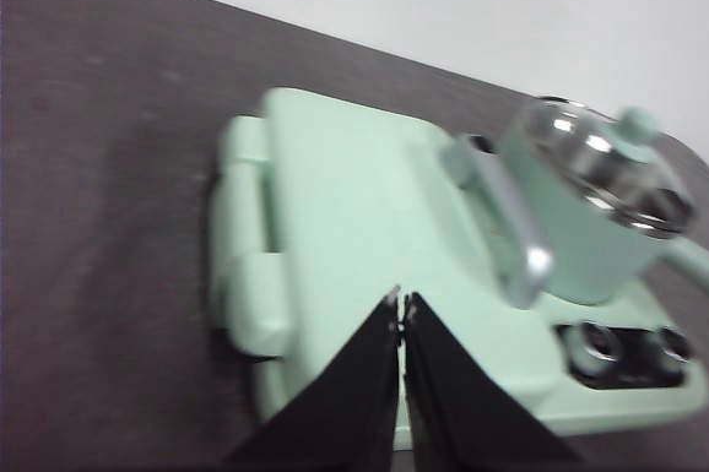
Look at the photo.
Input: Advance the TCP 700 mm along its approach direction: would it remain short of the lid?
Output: No.
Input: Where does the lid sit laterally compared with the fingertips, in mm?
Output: Right by 152 mm.
